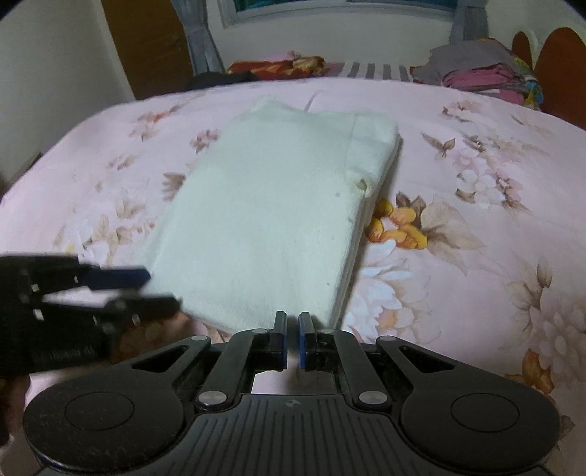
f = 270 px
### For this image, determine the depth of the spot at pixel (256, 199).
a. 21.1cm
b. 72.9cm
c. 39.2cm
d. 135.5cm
a

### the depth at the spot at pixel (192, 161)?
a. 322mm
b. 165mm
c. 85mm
a

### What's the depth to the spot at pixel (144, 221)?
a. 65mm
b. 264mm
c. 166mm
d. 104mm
b

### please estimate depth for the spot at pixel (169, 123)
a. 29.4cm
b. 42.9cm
b

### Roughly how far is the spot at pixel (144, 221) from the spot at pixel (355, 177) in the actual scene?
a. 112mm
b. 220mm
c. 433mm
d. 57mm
b

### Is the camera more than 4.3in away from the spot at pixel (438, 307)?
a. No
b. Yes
b

